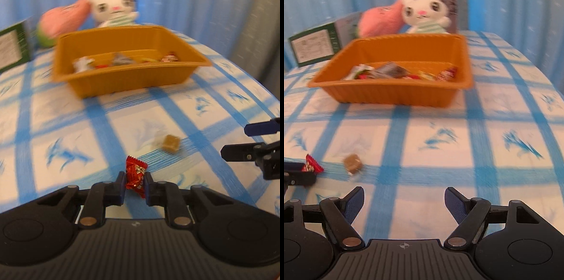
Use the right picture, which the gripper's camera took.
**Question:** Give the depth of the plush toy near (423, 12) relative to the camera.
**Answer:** approximately 0.39 metres

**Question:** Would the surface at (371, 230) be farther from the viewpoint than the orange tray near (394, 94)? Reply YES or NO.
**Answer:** NO

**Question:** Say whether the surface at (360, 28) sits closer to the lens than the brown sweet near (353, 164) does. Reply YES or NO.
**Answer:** NO

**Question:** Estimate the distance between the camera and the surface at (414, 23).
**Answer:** approximately 0.42 metres

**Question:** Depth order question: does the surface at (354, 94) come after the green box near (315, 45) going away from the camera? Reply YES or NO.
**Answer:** NO

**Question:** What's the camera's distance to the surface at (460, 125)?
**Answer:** approximately 0.26 metres

